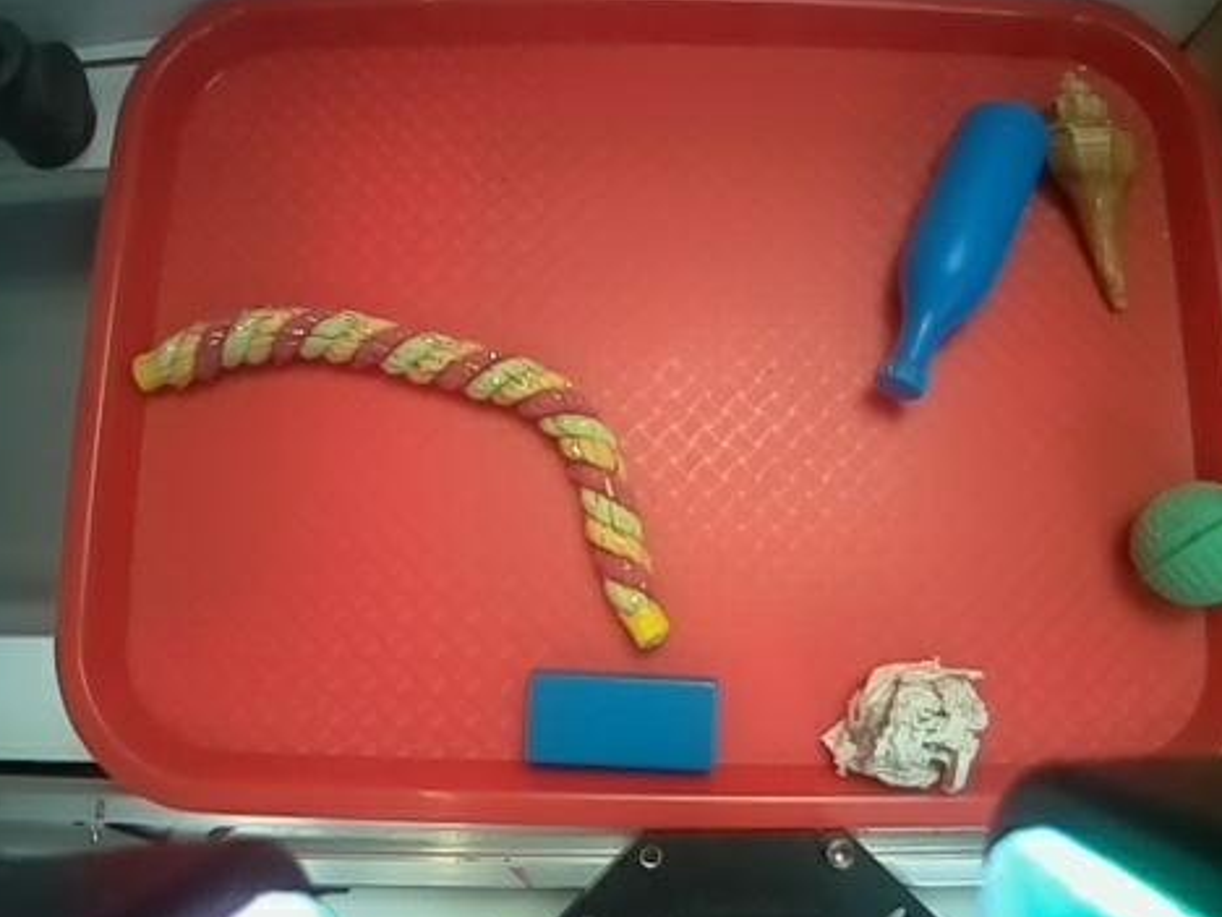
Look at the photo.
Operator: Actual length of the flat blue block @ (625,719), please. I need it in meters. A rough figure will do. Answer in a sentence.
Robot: I make the flat blue block @ (625,719) about 0.06 meters.
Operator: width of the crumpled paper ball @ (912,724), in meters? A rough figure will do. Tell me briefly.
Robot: Something like 0.04 meters.
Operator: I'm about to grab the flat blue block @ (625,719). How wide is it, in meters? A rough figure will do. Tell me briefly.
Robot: 0.03 meters wide.
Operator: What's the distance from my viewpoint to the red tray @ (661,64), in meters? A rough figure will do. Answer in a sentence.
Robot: The red tray @ (661,64) sits about 0.32 meters away.
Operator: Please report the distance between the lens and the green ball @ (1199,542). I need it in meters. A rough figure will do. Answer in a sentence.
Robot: The green ball @ (1199,542) sits about 0.27 meters away.
